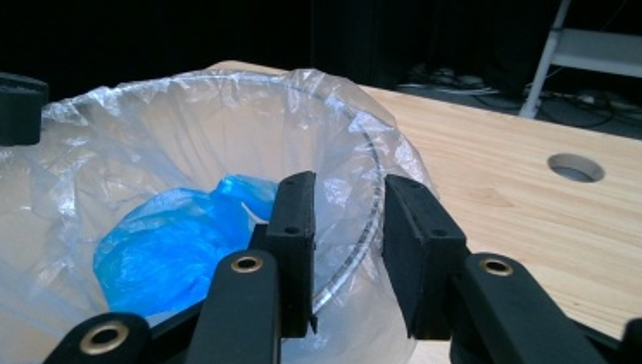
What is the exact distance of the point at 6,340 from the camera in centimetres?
14.8

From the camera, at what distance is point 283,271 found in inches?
2.97

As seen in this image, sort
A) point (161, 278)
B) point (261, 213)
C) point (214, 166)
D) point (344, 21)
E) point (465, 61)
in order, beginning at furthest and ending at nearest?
point (465, 61) → point (344, 21) → point (214, 166) → point (261, 213) → point (161, 278)

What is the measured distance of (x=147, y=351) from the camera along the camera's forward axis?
56mm

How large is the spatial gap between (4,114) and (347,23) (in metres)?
1.44

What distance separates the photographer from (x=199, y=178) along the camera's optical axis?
0.675 ft

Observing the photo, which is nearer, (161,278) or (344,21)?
(161,278)

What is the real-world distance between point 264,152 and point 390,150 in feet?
0.27

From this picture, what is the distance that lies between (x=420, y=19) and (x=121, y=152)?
195.3cm

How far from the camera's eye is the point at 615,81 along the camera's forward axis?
1.70 m

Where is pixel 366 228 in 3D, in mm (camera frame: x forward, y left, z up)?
(103, -13, -13)

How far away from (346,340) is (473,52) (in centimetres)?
214.6

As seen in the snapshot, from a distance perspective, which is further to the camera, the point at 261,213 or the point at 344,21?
the point at 344,21

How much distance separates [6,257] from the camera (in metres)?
0.16

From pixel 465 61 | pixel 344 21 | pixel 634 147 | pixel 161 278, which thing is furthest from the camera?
pixel 465 61

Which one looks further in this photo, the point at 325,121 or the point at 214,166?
the point at 214,166

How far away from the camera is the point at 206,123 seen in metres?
0.20

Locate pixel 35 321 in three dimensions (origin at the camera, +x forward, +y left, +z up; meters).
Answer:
(0.163, 0.126, -0.062)

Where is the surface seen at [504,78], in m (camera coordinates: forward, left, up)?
(1.814, -0.890, 0.502)

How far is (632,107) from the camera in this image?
5.503ft

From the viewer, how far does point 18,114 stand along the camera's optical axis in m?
0.15

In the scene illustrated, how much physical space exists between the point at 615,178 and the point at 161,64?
1.31 metres

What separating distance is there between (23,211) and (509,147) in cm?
41.8
